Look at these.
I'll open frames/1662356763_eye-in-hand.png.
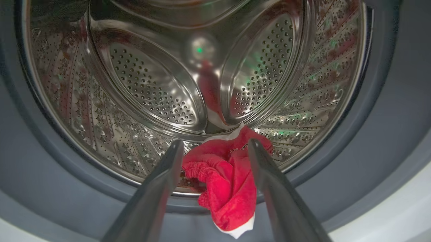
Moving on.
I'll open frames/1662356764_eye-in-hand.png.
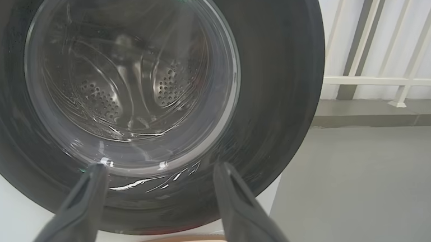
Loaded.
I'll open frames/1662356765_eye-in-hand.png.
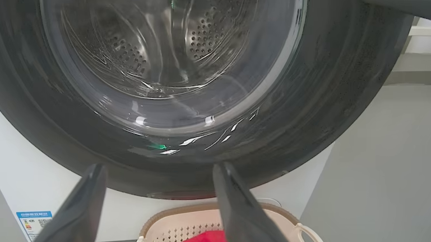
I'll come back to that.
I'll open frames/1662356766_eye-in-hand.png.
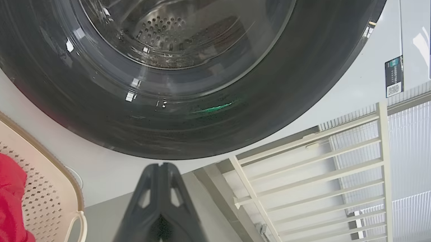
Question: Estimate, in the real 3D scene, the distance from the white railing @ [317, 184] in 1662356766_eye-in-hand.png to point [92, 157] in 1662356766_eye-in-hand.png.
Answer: 1841 mm

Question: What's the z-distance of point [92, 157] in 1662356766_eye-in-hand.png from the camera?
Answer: 502 mm

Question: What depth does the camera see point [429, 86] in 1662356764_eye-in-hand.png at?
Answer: 1951 mm

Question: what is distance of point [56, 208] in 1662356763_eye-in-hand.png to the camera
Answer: 149 mm

